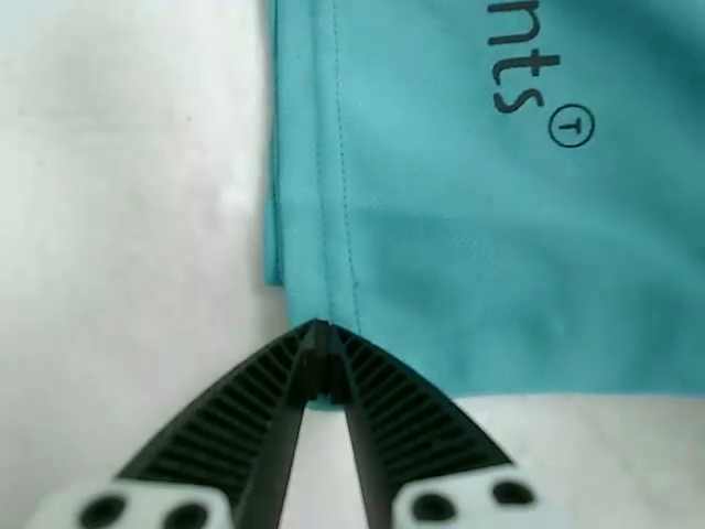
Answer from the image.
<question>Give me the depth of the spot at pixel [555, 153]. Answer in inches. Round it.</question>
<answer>I'd say 5 in.</answer>
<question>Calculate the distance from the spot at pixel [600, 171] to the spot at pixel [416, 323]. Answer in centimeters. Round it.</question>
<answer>I'd say 6 cm.</answer>
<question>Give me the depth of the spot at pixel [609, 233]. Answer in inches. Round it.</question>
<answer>5 in or so.</answer>
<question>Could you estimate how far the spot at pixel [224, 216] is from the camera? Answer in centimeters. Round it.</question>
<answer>It's roughly 14 cm from the lens.</answer>
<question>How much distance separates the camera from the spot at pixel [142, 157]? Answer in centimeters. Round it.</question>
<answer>Depth: 15 cm.</answer>
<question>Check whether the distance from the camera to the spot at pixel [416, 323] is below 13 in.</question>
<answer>yes</answer>
